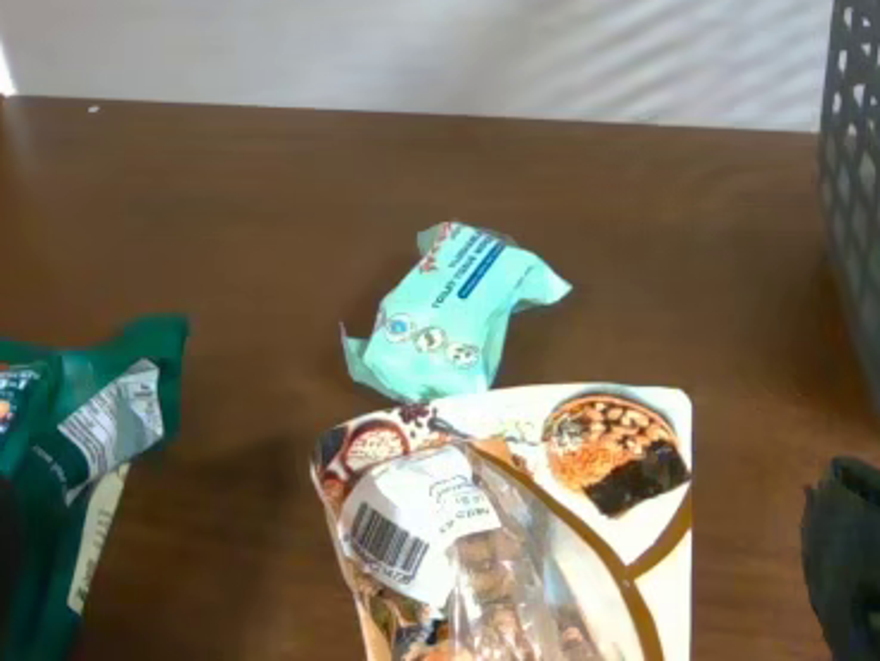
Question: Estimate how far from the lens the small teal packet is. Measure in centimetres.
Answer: Around 34 centimetres

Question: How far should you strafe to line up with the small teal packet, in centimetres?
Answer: 1 centimetre right

